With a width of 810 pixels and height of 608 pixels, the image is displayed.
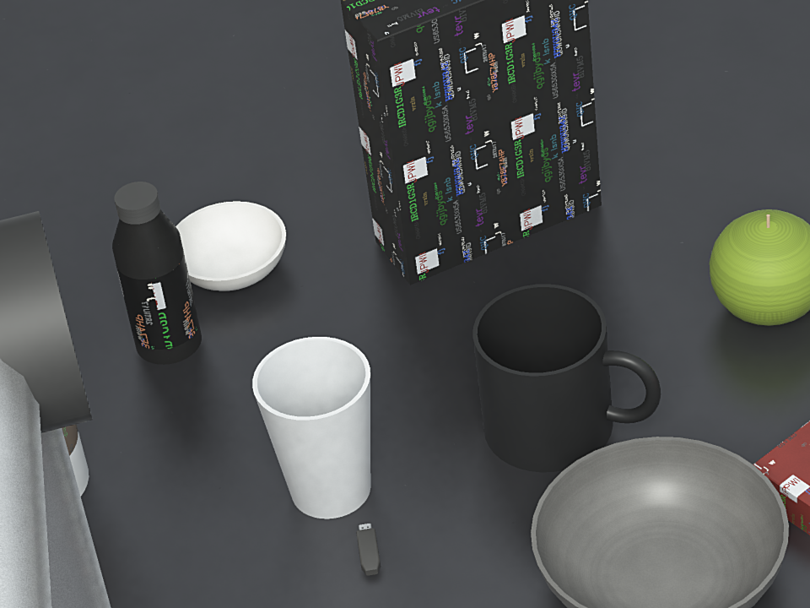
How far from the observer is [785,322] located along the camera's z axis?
1805 mm

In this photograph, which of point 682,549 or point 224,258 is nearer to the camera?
point 682,549

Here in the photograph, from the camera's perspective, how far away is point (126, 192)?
1790 millimetres

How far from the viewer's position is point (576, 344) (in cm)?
177.3

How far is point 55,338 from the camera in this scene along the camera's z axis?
3.826 ft

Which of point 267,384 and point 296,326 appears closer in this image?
point 267,384

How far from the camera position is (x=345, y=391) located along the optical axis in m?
1.73

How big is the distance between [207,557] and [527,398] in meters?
0.24

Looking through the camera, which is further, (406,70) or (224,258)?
(224,258)

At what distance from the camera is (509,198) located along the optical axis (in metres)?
1.89

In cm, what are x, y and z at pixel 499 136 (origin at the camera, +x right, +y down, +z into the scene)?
(6.7, -11.9, 184.9)

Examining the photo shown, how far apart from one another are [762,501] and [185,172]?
0.58m

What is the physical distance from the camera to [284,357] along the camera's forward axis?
1711 mm

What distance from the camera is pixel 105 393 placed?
1.85 m

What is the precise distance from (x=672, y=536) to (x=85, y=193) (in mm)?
582

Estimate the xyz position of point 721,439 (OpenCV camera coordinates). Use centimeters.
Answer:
(21.3, 9.1, 175.1)

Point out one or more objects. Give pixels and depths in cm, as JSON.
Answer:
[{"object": "bottle", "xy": [153, 278], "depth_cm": 180.6}, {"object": "bowl", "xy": [231, 244], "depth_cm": 194.5}]

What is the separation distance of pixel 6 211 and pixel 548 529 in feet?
1.86
